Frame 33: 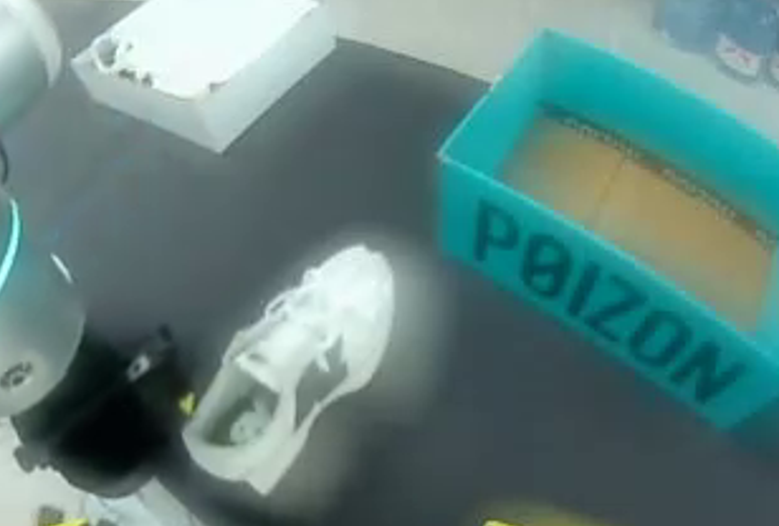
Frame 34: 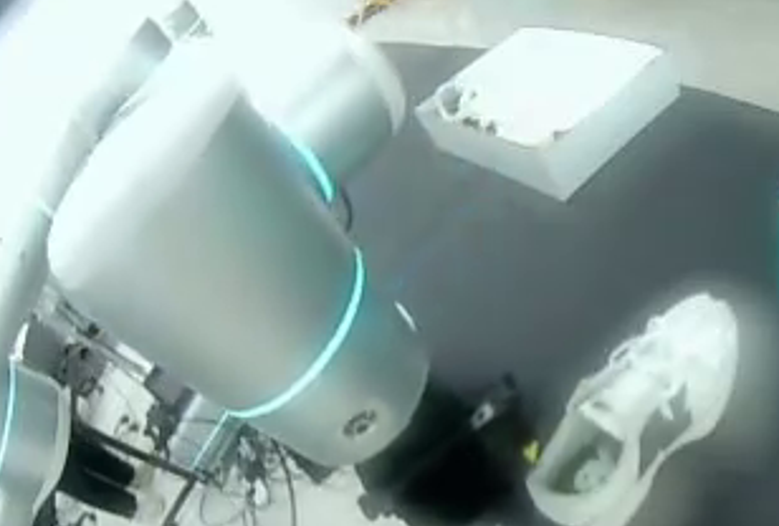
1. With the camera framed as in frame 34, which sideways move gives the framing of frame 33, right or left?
right
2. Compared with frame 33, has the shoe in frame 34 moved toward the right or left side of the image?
right
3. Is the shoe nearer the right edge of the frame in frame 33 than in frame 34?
no
